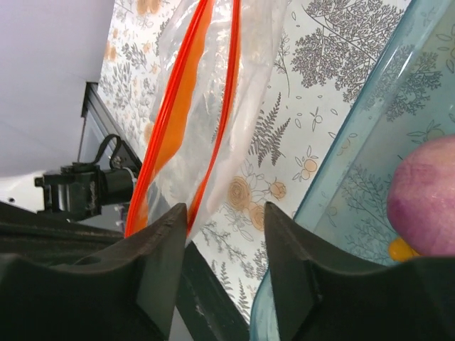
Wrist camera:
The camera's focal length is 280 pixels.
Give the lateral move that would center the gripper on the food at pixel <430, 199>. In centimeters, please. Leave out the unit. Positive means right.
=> 10.0
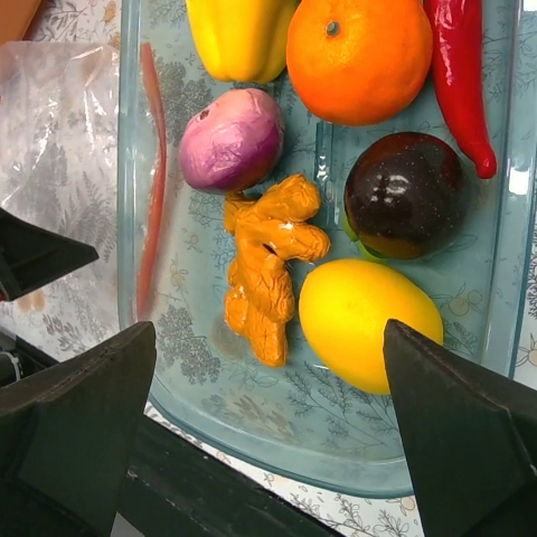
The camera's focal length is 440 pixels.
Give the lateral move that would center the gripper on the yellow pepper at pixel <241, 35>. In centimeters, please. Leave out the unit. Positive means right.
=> -2.0
